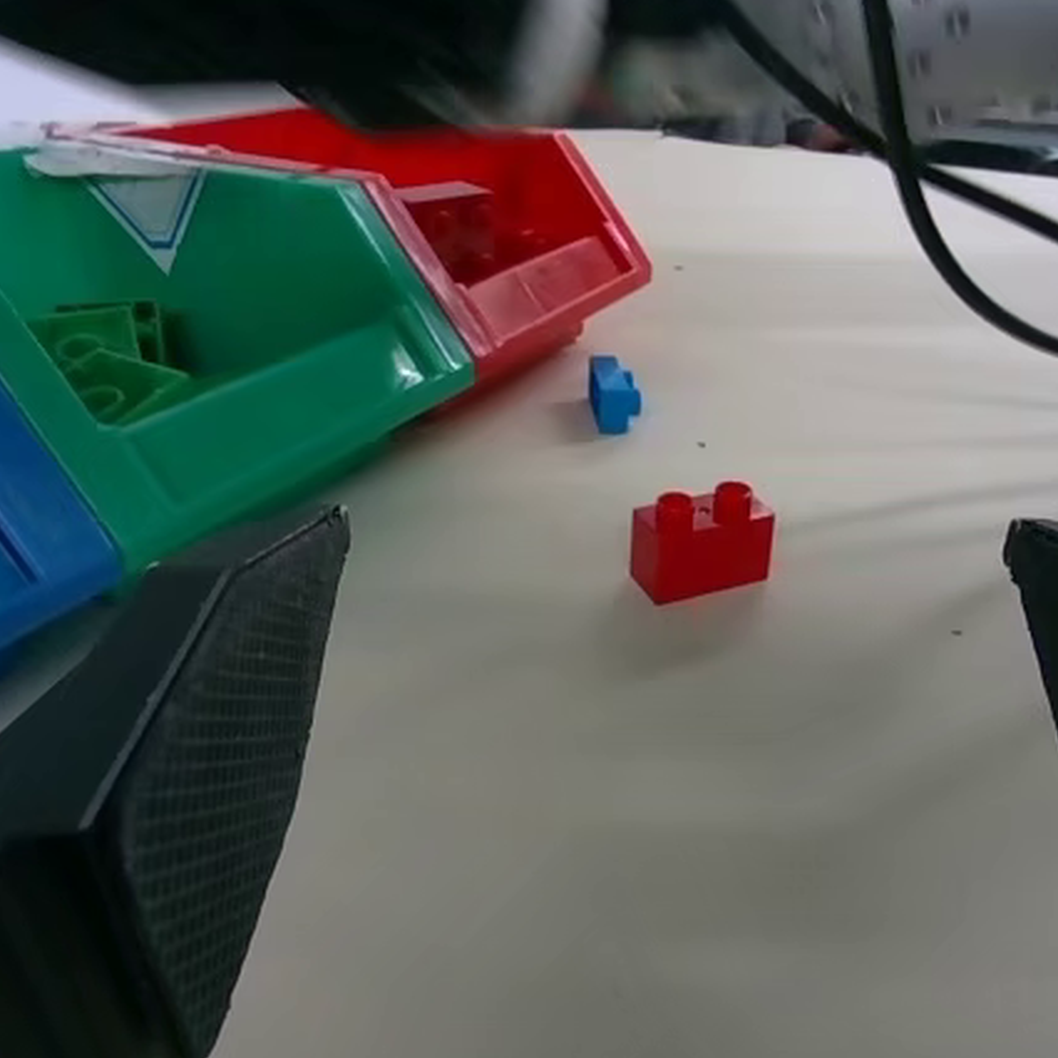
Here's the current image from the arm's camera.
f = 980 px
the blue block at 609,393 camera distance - 31.9 centimetres.
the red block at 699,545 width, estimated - 2.3 centimetres.
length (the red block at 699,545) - 3.6 centimetres.
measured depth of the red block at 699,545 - 23.6 centimetres.
